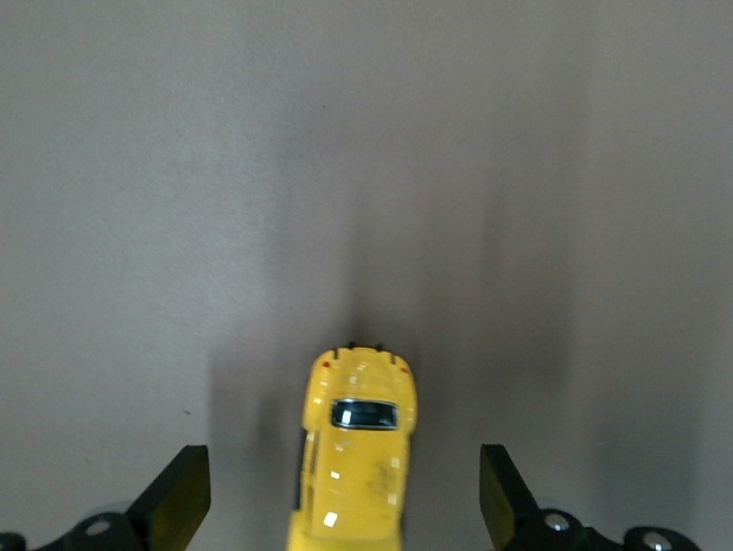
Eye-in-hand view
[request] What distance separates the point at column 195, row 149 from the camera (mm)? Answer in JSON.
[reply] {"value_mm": 192}
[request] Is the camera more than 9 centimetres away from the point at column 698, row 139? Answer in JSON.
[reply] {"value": true}
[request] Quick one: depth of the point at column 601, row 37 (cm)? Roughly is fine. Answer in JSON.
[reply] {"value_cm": 20}
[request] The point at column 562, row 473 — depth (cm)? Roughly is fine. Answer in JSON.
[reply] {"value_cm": 21}
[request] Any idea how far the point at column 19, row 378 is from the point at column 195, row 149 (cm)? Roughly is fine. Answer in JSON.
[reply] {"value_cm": 12}
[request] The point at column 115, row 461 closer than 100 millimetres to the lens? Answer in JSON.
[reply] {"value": false}
